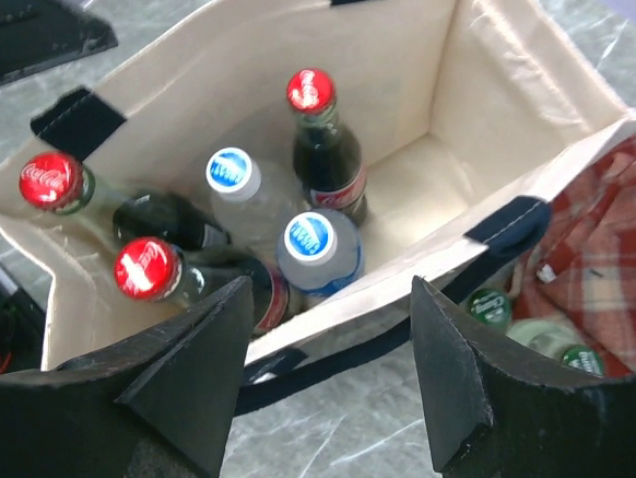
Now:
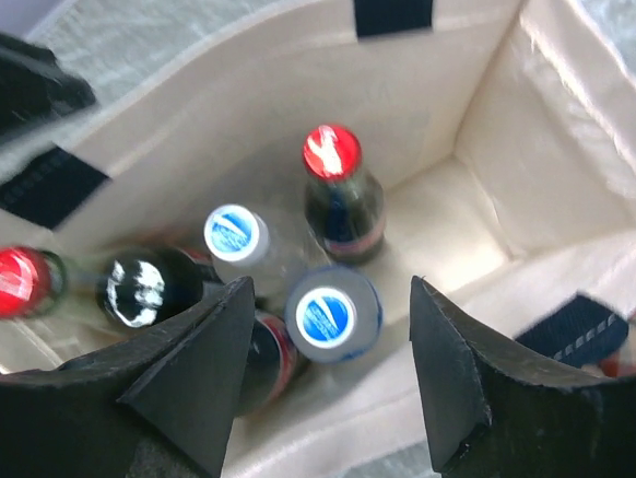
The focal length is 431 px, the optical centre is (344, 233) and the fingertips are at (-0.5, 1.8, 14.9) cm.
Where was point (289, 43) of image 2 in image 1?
[275, 9]
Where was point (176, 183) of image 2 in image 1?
[182, 135]
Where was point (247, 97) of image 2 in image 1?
[241, 58]
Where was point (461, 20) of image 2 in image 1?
out of view
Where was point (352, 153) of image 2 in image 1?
[327, 89]
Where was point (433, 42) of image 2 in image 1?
[395, 8]
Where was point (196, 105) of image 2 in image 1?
[197, 61]
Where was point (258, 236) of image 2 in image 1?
[251, 172]
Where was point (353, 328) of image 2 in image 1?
[333, 244]
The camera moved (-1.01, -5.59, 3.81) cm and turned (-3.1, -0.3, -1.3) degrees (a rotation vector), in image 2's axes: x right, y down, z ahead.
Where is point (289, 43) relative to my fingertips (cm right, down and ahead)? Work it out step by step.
Same point in image 1: (275, 9)
Lens distortion: small
With the camera's turn undone = (275, 9) rotated by (3.1, 0.3, 1.3) degrees = (281, -23)
Shift in y = -23 - 43 = -66 px
Pixels from centre = -23 - 233 = -256 px
Depth = (focal length × move down - pixels from centre × move ahead) / shift = (431 × (-5.59) - (-256) × 3.81) / (-66) = (-2409.29 - (-975.36)) / (-66) = -1433.93 / (-66) = 21.7 cm
Right of the camera = (x - centre x) × depth / focal length = (289 - 344) × 21.7 / 431 = -2.8 cm
Down from the camera = (y - centre y) × depth / focal length = (43 - 233) × 21.7 / 431 = -9.6 cm
From the fingertips = (right, down, depth) - fingertips = (-2.8, -9.6, 21.7) - (-0.5, 1.8, 14.9) = (-2.3, -11.4, 6.8) cm
Between the fingers? no
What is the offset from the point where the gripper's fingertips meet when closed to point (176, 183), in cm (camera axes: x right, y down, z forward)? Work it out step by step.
Same point in image 1: (182, 135)
Lens distortion: small
With the camera's turn undone = (182, 135) rotated by (3.1, 0.3, 1.3) degrees = (185, 107)
Shift in y = 107 - 183 = -76 px
Pixels from centre = 107 - 233 = -126 px
Depth = (focal length × move down - pixels from centre × move ahead) / shift = (431 × (-5.59) - (-126) × 3.81) / (-76) = (-2409.29 - (-480.06)) / (-76) = -1929.23 / (-76) = 25.4 cm
Right of the camera = (x - centre x) × depth / focal length = (176 - 344) × 25.4 / 431 = -9.9 cm
Down from the camera = (y - centre y) × depth / focal length = (183 - 233) × 25.4 / 431 = -2.9 cm
From the fingertips = (right, down, depth) - fingertips = (-9.9, -2.9, 25.4) - (-0.5, 1.8, 14.9) = (-9.4, -4.7, 10.5) cm
Between the fingers? no
